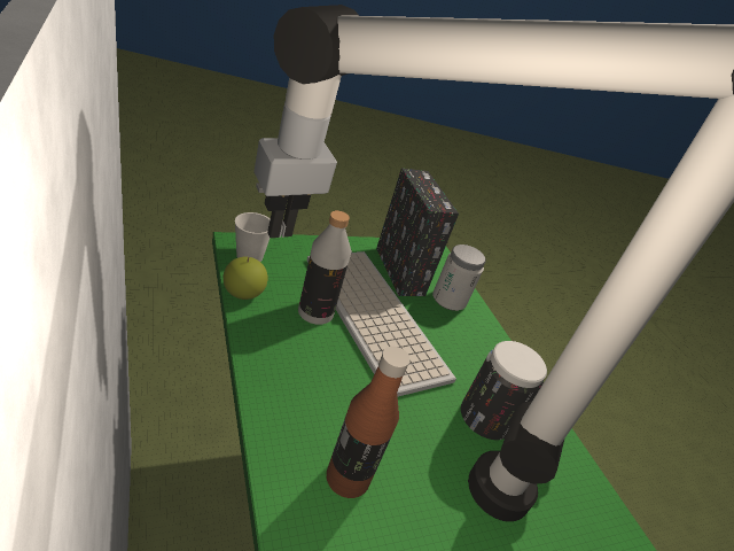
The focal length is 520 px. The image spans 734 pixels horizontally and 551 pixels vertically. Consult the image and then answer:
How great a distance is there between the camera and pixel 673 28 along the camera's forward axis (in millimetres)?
397

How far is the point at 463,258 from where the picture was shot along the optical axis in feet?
3.17

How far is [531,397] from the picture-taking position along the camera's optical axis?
736 mm

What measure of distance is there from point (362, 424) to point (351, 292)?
41.2 cm

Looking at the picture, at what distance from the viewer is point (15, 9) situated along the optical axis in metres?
0.28

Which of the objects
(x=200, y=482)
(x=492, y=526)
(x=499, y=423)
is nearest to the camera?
(x=492, y=526)

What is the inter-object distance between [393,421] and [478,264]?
456 millimetres

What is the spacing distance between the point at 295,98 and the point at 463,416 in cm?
53.0

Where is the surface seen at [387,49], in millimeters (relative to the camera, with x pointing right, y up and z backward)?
(19, 208, -477)

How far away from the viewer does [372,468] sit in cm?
63.0

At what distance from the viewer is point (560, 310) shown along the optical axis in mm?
2447

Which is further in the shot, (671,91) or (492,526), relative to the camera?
(492,526)

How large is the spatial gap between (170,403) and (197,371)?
0.475ft

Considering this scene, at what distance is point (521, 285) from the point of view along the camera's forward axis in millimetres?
2540

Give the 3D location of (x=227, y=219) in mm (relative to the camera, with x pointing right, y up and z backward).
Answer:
(-637, 254, -2364)

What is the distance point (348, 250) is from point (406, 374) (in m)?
0.22

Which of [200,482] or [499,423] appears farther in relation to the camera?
[200,482]

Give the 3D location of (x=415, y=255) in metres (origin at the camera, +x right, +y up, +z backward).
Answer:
(0.091, 0.037, -0.966)

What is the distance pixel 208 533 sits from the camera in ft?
4.18

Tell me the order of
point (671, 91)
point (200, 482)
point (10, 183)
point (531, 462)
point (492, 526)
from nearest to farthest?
1. point (10, 183)
2. point (671, 91)
3. point (531, 462)
4. point (492, 526)
5. point (200, 482)

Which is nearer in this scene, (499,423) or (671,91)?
(671,91)

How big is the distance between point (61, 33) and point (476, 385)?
0.66 meters

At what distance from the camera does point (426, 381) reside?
0.84 meters
